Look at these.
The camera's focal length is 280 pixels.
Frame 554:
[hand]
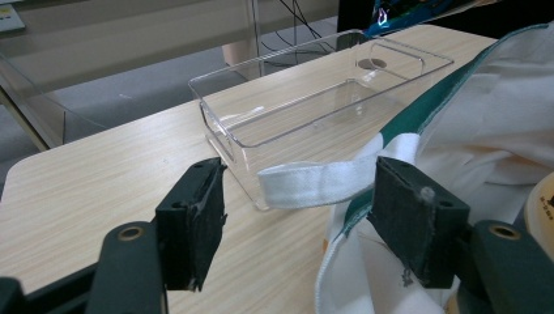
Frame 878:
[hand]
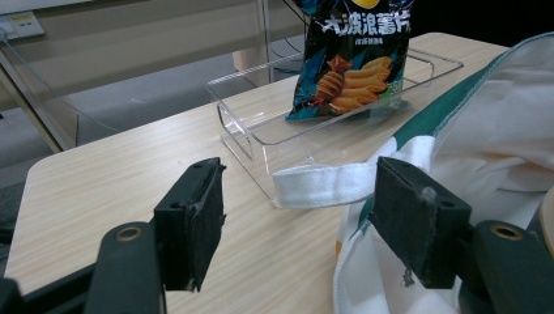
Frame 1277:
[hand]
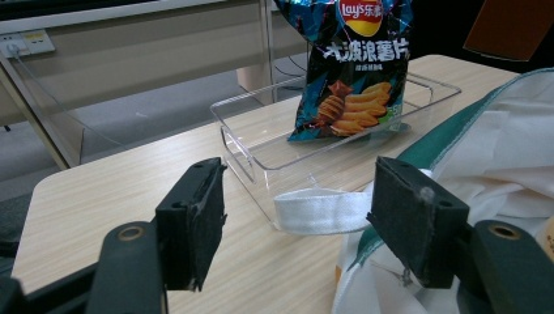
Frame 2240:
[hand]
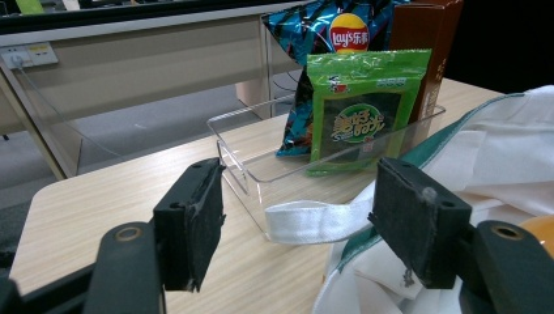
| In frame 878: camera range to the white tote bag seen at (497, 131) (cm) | 23.6 |
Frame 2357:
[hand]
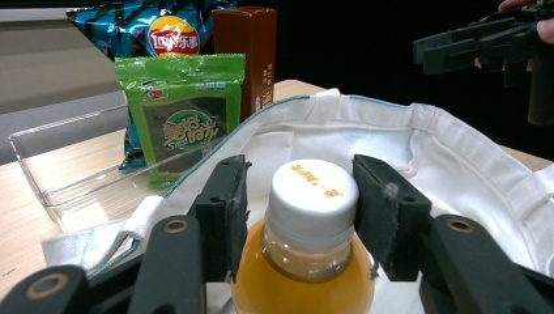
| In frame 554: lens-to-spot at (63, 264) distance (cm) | 23.9 |
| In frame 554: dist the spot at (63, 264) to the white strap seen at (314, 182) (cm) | 23.1 |
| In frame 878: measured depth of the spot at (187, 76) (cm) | 218.8 |
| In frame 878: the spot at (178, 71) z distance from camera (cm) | 227.4 |
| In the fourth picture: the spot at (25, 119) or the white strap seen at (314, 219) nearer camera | white strap seen at (314, 219) |
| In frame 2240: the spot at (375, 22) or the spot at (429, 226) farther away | spot at (375, 22) |
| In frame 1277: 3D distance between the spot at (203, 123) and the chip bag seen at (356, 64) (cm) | 158.4 |
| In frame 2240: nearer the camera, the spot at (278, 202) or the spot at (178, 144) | spot at (278, 202) |
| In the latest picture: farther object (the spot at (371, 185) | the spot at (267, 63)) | spot at (267, 63) |
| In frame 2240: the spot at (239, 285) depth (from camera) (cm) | 24.9 |
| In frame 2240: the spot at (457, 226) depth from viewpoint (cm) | 6.8 |
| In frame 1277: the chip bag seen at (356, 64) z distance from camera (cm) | 30.5 |
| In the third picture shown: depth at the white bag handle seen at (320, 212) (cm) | 17.1 |
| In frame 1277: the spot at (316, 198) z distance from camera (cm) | 17.4 |
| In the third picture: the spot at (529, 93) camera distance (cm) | 20.4 |
